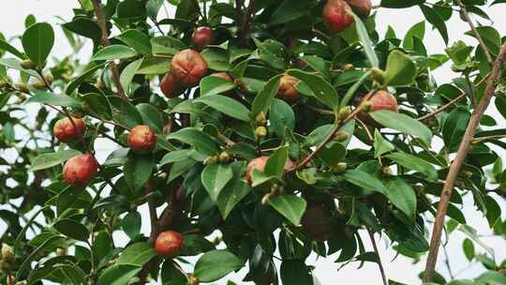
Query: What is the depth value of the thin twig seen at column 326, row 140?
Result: about 140.3 cm
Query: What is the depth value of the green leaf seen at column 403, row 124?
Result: about 137.5 cm
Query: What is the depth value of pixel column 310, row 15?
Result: about 175.3 cm
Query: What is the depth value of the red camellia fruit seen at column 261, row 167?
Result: about 145.8 cm
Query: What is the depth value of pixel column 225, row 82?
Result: about 161.6 cm
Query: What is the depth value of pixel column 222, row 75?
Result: about 165.1 cm
